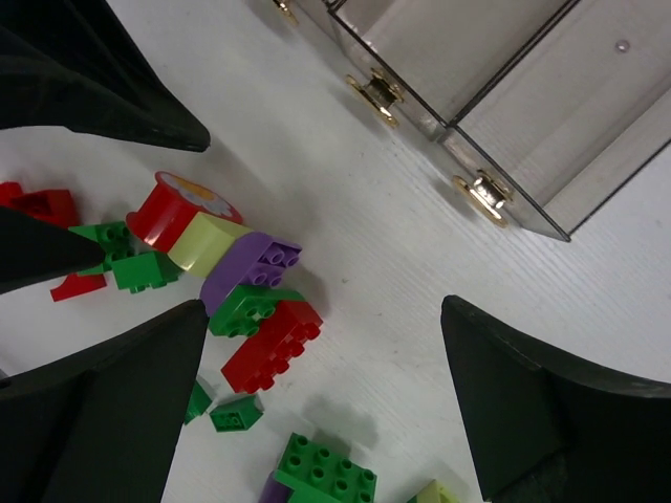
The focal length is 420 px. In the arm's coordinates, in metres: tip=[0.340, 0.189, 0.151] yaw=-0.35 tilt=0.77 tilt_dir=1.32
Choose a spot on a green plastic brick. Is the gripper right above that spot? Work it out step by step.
Green plastic brick: at (247, 306)
Where the gripper would land: (349, 263)
Gap right in the image ≈ -0.052 m
Gap up in the image ≈ -0.016 m
Image right, in the arm's axes = (cos(yaw), sin(yaw)) = (cos(-0.35), sin(-0.35)) = (0.939, -0.343)
Image up, in the arm's axes = (-sin(yaw), cos(yaw)) = (0.343, 0.939)
Move = gap right × image right + gap up × image up = -0.052 × (0.939, -0.343) + (-0.016) × (0.343, 0.939) = (-0.054, 0.003) m
Goal = tip + move = (0.340, 0.189) + (-0.054, 0.003) = (0.286, 0.192) m
Length of the move = √((-0.054)² + 0.003²) = 0.054 m
Lined up (within 0.02 m)? 0.054 ≥ 0.02, so no
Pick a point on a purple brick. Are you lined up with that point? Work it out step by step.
Purple brick: at (257, 261)
Where the gripper would land: (349, 263)
Gap right in the image ≈ -0.046 m
Gap up in the image ≈ 0.009 m
Image right, in the arm's axes = (cos(yaw), sin(yaw)) = (cos(-0.35), sin(-0.35)) = (0.939, -0.343)
Image up, in the arm's axes = (-sin(yaw), cos(yaw)) = (0.343, 0.939)
Move = gap right × image right + gap up × image up = -0.046 × (0.939, -0.343) + 0.009 × (0.343, 0.939) = (-0.040, 0.024) m
Goal = tip + move = (0.340, 0.189) + (-0.040, 0.024) = (0.300, 0.213) m
Length of the move = √((-0.040)² + 0.024²) = 0.047 m
Lined up (within 0.02 m)? 0.047 ≥ 0.02, so no
